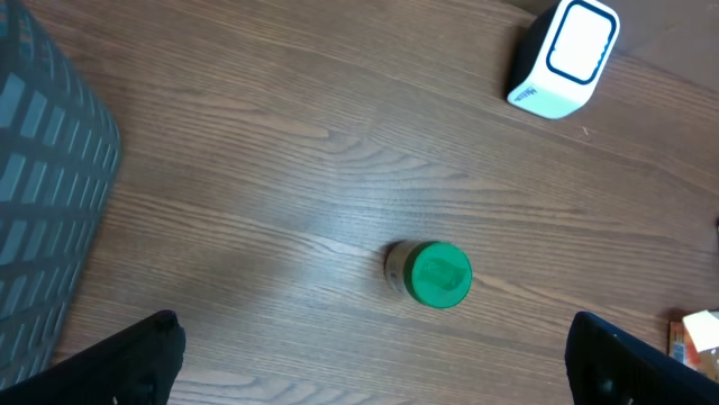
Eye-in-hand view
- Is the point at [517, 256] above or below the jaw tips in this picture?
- above
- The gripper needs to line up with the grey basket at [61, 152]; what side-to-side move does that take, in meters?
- 0.196 meters to the left
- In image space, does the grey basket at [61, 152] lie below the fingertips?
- no
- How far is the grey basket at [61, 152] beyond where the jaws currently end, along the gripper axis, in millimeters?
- approximately 156 millimeters
